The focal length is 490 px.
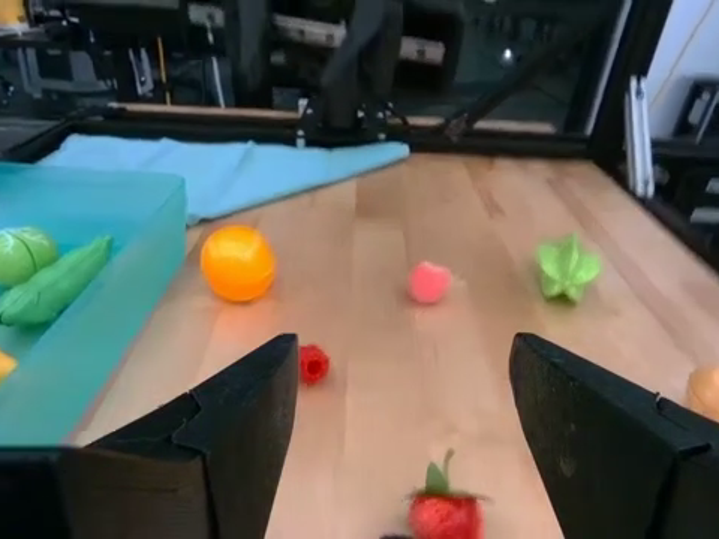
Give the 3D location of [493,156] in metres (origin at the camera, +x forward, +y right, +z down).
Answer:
(0.676, 0.187, -0.157)

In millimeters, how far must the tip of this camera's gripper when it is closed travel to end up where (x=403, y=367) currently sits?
212

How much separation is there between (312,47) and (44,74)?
9.451 feet

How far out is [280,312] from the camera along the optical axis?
0.359m

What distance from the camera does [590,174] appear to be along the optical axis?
64.2 cm

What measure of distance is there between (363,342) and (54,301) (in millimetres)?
211

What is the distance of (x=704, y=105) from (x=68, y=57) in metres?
3.789

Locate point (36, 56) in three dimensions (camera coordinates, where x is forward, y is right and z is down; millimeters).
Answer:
(2501, -1675, -1108)

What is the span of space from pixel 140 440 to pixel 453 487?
8.60 inches

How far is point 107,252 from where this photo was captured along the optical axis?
369mm

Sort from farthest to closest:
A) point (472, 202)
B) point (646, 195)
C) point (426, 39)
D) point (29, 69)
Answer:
point (29, 69) > point (646, 195) > point (472, 202) > point (426, 39)

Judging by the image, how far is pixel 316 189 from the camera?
0.548 metres

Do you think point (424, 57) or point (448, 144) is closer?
point (424, 57)

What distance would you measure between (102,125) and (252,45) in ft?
1.531

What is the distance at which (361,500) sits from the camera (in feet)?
0.776

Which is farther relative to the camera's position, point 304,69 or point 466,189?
point 466,189

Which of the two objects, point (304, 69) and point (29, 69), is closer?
point (304, 69)

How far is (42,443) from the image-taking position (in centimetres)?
22.8

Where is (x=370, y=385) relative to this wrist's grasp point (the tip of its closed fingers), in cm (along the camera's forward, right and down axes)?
(19.3, -0.3, 5.2)

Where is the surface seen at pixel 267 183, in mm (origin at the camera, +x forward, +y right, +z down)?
(545, -103, -97)

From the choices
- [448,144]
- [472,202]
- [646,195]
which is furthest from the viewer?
[448,144]

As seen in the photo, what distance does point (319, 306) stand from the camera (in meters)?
0.367

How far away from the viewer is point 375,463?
25.5 centimetres

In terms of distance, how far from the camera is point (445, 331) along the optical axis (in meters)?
0.350

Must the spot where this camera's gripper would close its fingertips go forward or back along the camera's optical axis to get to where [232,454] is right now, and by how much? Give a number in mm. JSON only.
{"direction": "back", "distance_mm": 41}

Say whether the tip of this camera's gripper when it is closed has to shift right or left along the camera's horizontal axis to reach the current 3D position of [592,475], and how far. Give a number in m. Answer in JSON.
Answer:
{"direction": "right", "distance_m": 0.025}

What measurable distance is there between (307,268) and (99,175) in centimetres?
18.5
